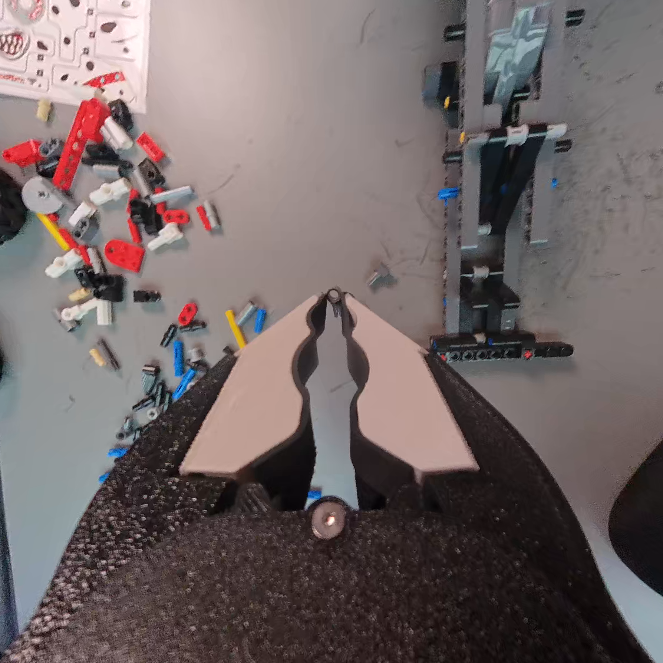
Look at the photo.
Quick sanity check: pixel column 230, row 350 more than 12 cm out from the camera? Yep.
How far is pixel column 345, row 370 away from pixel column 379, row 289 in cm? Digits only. 5.8
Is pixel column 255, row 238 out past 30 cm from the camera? Nope.
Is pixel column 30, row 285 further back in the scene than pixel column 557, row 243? Yep.
